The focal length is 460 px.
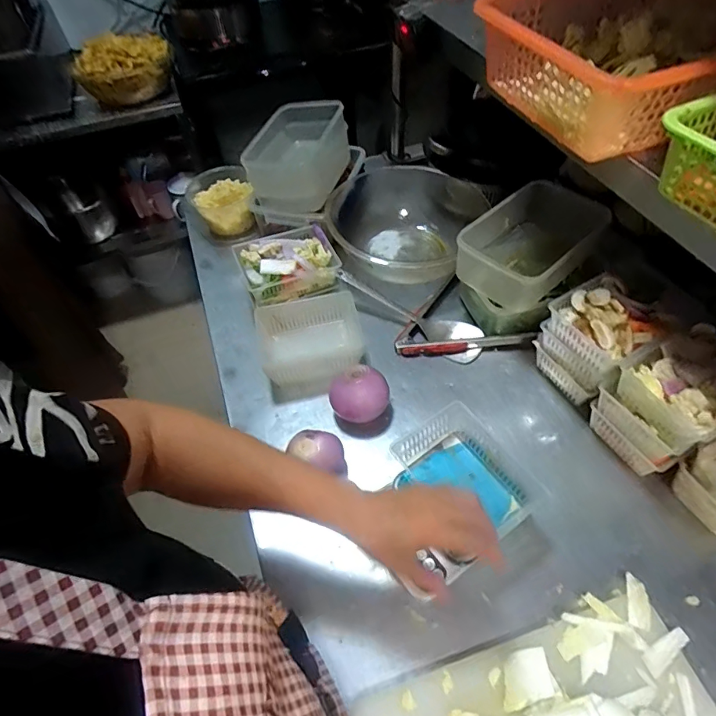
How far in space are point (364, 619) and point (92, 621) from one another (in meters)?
0.394

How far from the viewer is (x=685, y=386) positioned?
526 mm

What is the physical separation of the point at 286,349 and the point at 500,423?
0.366m

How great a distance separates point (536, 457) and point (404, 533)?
1.003 feet

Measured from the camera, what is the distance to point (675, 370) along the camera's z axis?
534mm

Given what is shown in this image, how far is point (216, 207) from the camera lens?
977mm

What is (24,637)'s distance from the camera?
0.623ft

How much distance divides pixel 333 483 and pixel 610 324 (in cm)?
40.1

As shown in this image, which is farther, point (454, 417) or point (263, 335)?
point (263, 335)

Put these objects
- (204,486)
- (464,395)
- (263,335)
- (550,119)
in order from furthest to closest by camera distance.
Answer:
(263,335) → (464,395) → (550,119) → (204,486)

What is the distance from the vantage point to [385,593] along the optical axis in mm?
550

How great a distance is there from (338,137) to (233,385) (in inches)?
20.49

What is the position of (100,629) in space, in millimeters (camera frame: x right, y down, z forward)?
(-116, 122, 208)

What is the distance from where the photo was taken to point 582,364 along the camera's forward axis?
2.022 ft

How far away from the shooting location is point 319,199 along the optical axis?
3.154 feet

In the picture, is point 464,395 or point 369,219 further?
point 369,219

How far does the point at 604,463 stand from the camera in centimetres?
63.5

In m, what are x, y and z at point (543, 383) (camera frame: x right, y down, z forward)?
(0.284, 0.039, 0.709)

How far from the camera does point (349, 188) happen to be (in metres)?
0.893

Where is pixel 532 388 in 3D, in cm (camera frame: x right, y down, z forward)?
(26.3, 4.5, 69.8)

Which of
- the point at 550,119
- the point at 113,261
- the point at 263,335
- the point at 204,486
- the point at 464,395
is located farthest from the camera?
the point at 113,261

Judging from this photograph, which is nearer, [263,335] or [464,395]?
[464,395]

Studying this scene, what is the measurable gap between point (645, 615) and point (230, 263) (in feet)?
2.937
